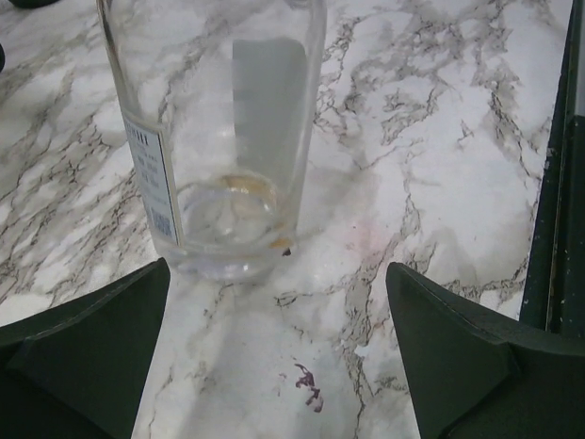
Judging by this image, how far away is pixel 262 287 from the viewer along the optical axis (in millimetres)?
221

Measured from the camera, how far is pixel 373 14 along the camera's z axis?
0.411 meters

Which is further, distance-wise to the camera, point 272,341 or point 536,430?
point 272,341

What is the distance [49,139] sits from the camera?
0.998 feet

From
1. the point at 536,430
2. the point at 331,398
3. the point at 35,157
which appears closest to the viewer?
the point at 536,430

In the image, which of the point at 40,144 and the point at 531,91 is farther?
the point at 531,91

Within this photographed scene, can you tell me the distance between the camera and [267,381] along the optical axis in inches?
7.45

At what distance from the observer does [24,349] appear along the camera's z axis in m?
0.070

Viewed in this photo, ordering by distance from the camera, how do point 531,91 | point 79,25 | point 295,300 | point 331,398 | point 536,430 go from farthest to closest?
point 79,25 > point 531,91 > point 295,300 > point 331,398 > point 536,430

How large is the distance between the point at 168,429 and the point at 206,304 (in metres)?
0.066

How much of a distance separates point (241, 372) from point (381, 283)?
0.095 meters

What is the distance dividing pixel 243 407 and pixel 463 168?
8.65 inches

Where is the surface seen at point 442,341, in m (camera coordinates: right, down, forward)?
(0.039, 0.032, 0.095)

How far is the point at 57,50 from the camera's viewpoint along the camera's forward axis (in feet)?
1.268

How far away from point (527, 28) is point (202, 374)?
17.68 inches

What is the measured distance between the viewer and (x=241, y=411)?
181 millimetres

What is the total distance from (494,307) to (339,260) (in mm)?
92

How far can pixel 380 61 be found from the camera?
0.356 metres

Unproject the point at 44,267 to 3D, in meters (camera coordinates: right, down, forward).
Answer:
(-0.158, 0.030, 0.233)

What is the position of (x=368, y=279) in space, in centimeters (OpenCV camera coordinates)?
(4.6, 3.6, 22.2)

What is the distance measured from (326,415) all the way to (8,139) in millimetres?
327

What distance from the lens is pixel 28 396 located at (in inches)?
2.78

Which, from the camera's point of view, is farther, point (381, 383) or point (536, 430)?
point (381, 383)
